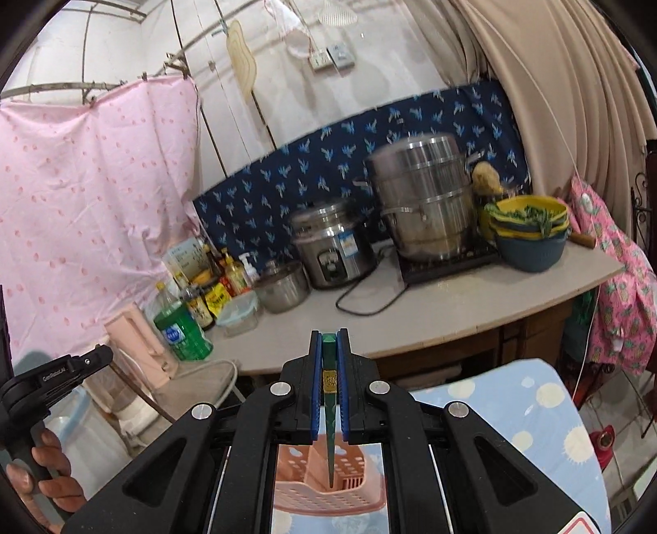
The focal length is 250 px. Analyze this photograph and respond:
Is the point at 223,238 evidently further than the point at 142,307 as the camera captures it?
Yes

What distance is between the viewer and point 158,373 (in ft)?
1.894

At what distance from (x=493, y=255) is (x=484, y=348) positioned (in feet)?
0.840

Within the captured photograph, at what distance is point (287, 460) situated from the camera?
277mm

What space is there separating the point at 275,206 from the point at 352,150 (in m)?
0.395

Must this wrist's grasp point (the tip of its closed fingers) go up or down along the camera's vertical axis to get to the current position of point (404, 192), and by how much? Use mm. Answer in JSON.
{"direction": "up", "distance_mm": 244}

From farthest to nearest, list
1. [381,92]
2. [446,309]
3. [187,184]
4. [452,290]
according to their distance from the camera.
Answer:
[187,184] > [381,92] > [452,290] > [446,309]

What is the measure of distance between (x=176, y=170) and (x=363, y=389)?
121.7 centimetres

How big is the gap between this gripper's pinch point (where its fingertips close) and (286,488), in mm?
211

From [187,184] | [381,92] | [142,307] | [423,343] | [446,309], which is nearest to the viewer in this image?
[423,343]

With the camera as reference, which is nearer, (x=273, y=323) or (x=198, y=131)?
(x=273, y=323)

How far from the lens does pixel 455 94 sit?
2.310 feet

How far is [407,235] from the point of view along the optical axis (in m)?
0.647

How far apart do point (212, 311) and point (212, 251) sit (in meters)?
0.294

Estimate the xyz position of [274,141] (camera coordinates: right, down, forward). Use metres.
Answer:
(-0.248, -0.603, 1.010)

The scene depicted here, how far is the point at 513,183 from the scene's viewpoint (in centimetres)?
70.5

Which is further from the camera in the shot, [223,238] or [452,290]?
[223,238]

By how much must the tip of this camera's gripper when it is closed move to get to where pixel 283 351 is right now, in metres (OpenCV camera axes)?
(-0.121, 0.156, 0.491)

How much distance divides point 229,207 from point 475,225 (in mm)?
990

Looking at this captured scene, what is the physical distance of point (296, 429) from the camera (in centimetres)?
6.2

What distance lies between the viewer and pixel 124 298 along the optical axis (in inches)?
26.09

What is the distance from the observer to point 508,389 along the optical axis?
311 mm

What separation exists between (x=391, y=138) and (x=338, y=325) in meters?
0.702

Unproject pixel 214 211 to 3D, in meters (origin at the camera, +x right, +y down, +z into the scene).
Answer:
(-0.552, -0.308, 1.096)

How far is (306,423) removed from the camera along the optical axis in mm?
64

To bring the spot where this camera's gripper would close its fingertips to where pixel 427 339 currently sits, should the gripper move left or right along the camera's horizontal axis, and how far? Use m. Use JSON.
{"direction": "right", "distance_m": 0.193}

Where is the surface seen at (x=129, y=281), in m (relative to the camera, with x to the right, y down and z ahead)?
(-0.708, 0.019, 0.695)
